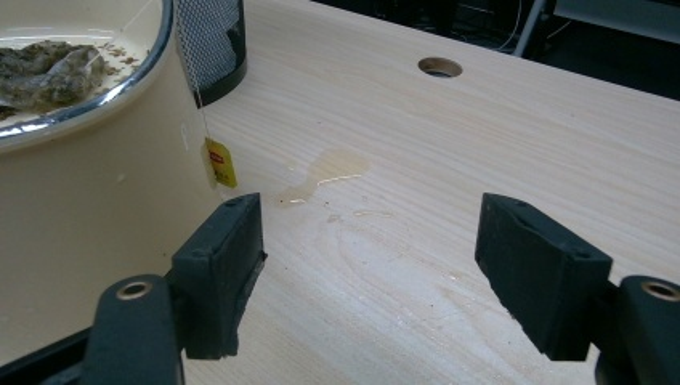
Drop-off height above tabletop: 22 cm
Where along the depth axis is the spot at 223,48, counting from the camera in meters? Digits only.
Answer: 0.324
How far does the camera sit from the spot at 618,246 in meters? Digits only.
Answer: 0.225
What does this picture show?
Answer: Two dark gripper fingers are above a light wood-grain tabletop with a small spill of liquid, beside a cream-colored container with a used tea bag in it and a yellow tag hanging outside.
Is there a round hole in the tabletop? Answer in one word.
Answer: Yes
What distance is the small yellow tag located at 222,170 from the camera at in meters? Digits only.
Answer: 0.211
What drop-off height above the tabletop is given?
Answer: The drop-off height given is 22 cm.
